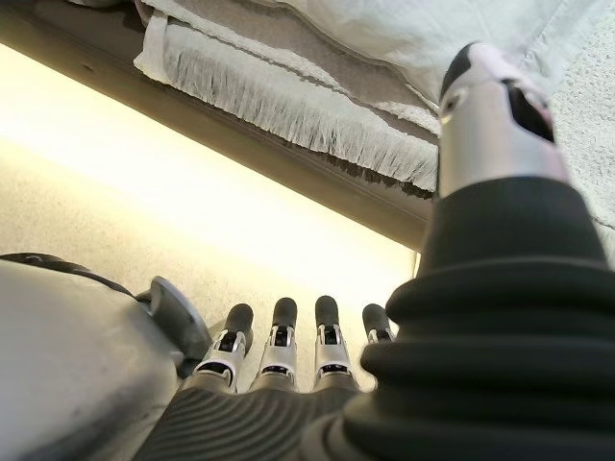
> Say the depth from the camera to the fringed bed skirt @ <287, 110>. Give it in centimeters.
Approximately 31.3 cm.
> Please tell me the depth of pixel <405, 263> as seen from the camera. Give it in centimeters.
Approximately 51.2 cm.
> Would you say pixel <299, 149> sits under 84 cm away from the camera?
Yep.
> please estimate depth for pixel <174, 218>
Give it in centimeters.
Approximately 44.0 cm.
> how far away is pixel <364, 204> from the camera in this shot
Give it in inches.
Approximately 15.0 in.
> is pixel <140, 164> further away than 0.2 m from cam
Yep.
